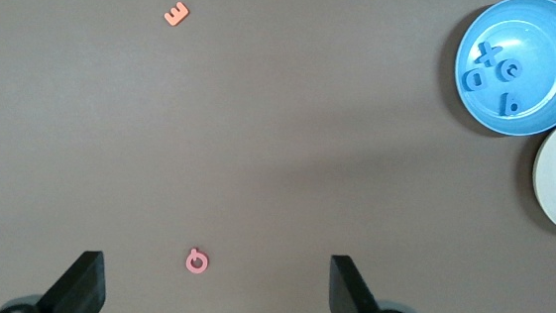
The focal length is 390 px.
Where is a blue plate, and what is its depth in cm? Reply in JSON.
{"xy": [506, 54], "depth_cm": 56.0}
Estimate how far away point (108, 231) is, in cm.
58.1
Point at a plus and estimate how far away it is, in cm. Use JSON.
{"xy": [487, 58], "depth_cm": 55.8}
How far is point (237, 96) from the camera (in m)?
0.57
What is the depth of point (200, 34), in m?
0.56
